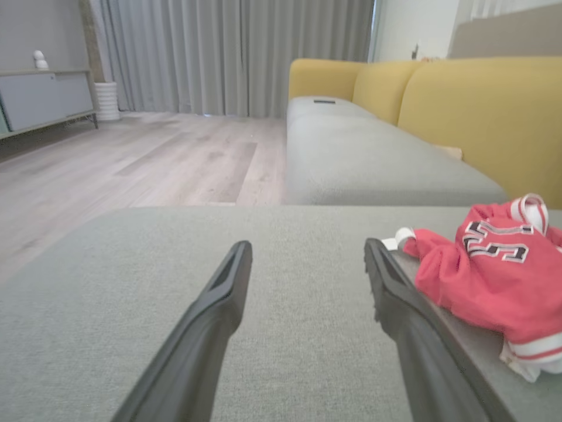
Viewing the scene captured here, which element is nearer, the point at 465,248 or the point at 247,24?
the point at 465,248

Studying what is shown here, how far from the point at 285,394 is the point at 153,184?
1.592 m

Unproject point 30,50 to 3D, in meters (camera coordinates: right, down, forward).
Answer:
(-2.063, -1.328, 2.467)

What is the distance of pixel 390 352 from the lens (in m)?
0.226

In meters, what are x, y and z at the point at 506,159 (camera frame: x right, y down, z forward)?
(0.666, -0.155, 0.785)

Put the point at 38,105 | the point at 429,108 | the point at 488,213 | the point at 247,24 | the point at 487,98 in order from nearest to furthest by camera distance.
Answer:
1. the point at 488,213
2. the point at 487,98
3. the point at 429,108
4. the point at 38,105
5. the point at 247,24

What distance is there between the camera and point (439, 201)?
68.7 centimetres

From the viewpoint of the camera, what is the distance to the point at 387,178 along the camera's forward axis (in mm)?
716

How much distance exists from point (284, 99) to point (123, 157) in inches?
92.44

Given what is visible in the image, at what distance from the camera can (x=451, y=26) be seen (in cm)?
166.5

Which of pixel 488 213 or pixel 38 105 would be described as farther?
pixel 38 105

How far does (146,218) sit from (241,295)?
1.383ft

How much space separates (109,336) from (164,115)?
3864mm

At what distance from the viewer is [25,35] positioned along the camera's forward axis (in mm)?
2406

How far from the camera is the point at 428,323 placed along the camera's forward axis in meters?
0.065

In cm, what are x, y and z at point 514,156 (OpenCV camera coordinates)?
(66.6, -15.9, 75.6)

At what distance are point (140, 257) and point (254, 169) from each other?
1.568 meters

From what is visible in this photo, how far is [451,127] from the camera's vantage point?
109.0 centimetres

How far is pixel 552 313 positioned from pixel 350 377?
17.1cm

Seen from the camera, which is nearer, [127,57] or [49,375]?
[49,375]

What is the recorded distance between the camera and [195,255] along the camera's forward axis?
35.3 centimetres

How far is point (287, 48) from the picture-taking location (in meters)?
3.530

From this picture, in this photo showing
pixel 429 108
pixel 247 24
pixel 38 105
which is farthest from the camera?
pixel 247 24
